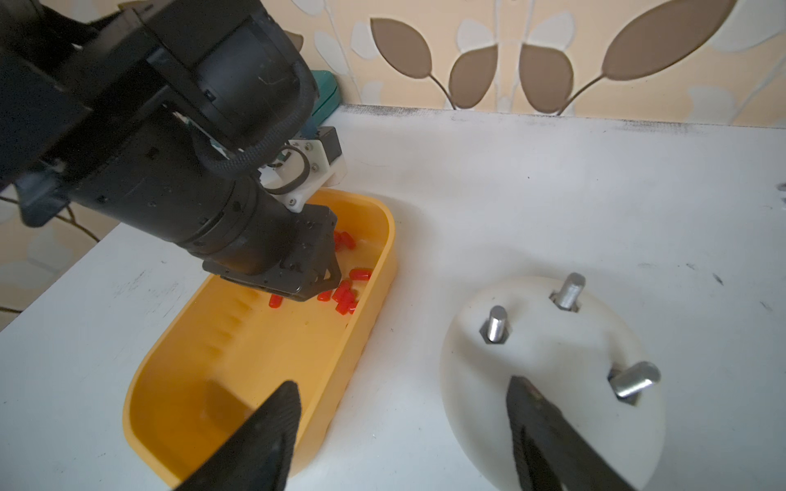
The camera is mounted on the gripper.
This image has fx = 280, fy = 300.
the yellow oblong plastic tray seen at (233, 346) distance (gripper tips) - 27.6 cm
